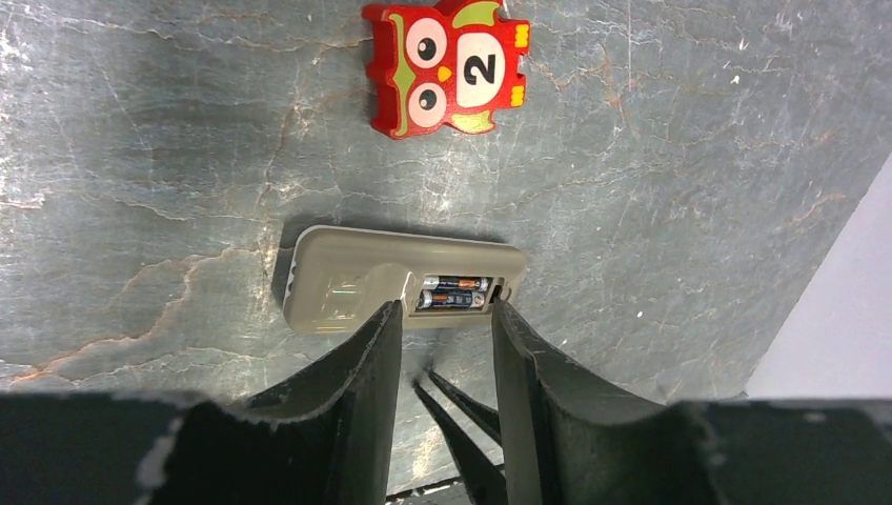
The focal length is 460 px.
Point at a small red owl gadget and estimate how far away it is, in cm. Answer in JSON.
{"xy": [450, 49], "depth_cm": 17.8}
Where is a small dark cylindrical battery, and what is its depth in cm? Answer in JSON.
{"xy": [434, 299], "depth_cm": 22.9}
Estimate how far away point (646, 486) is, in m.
0.042
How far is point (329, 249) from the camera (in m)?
0.192
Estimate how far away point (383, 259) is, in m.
0.202
